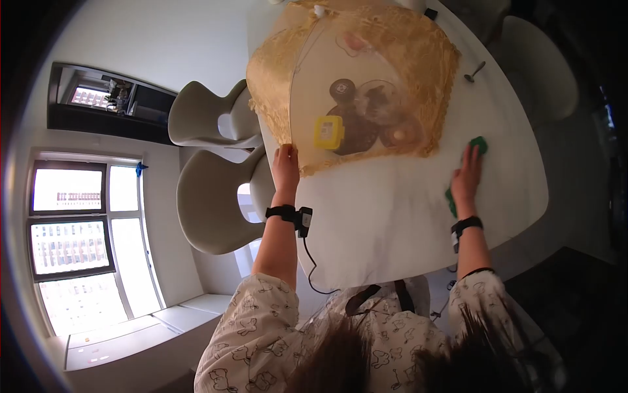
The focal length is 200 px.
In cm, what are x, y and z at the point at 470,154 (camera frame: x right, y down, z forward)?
(38.0, -12.0, 37.9)

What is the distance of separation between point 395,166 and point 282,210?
30.6 centimetres

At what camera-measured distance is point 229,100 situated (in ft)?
3.73

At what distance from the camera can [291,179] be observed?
44.7 centimetres

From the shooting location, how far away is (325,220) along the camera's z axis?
0.62 m

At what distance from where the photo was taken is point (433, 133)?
42.4cm

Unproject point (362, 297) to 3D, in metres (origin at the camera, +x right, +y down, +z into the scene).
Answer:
(0.112, 0.234, 0.450)

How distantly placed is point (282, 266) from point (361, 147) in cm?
35.9

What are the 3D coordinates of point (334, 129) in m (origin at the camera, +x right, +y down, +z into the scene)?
(0.043, -0.181, 0.473)

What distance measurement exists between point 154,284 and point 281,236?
2.02 metres

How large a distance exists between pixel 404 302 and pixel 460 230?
0.698 feet

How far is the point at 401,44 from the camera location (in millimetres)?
286

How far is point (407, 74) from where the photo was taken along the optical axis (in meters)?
0.31

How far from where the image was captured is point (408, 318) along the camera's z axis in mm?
277

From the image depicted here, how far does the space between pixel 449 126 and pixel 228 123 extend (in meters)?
1.20

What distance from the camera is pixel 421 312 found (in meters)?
0.43

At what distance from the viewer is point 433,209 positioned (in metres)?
0.44
